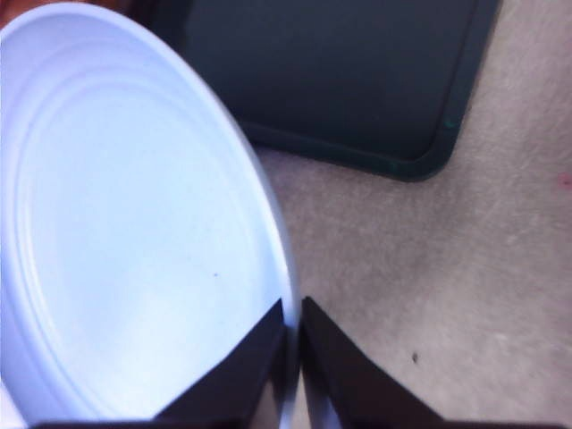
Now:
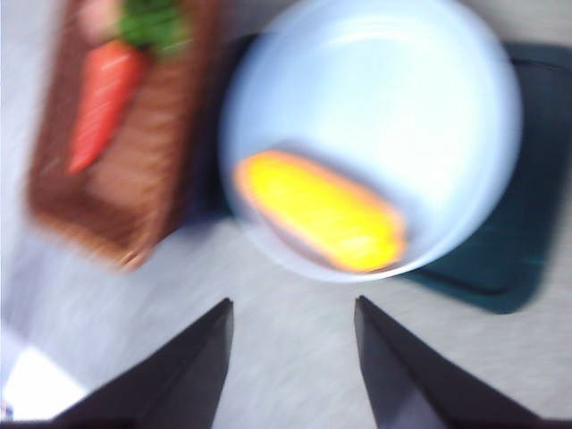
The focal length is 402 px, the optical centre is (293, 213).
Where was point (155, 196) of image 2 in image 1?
hidden
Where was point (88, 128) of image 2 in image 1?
out of view
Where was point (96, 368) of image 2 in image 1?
out of view
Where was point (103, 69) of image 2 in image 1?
out of view
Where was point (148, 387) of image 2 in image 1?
on the gripper
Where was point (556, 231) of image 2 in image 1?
[469, 97]
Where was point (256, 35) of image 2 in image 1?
out of view
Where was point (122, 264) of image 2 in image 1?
out of view
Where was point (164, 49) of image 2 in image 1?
out of view
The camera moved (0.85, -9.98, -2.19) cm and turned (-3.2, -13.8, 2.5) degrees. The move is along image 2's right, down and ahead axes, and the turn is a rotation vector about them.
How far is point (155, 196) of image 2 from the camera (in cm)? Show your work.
Same point in image 1: hidden, so can't triangulate
Depth by eye ≈ 32.3 cm
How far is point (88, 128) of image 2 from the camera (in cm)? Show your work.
Same point in image 1: out of view, so can't triangulate
Depth by eye ≈ 40.5 cm
